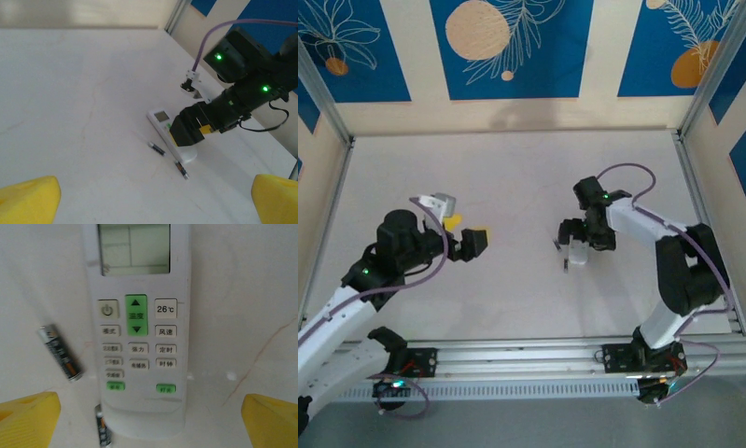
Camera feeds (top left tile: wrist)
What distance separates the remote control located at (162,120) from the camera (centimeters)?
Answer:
45.7 cm
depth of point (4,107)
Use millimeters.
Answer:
343 mm
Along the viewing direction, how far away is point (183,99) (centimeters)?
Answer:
57.0 cm
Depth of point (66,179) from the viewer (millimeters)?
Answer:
307 mm
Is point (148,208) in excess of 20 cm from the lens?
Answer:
yes
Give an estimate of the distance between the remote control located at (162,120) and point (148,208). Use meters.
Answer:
0.197 m
